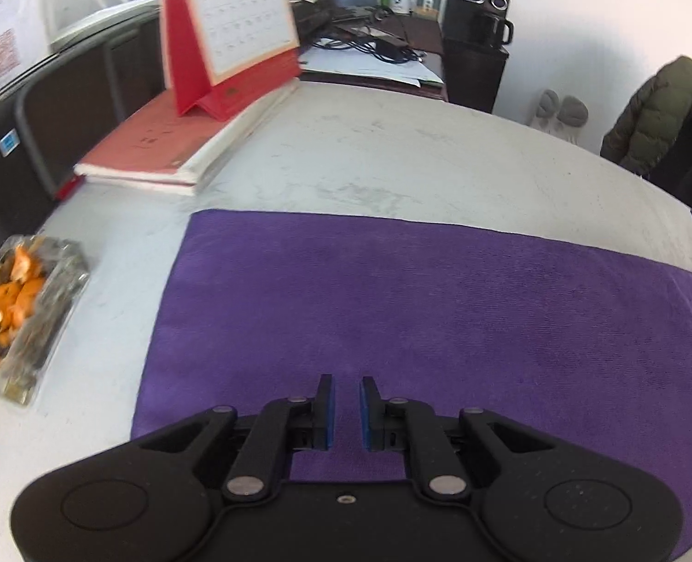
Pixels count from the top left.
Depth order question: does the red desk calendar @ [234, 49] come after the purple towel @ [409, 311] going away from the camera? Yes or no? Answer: yes
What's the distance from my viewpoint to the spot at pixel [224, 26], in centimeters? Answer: about 27.0 cm
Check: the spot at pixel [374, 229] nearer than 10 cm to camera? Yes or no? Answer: no
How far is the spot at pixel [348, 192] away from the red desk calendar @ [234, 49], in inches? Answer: about 8.3 in
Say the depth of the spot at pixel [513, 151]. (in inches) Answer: about 14.8 in
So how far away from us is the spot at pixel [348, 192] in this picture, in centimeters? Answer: about 29.8 cm
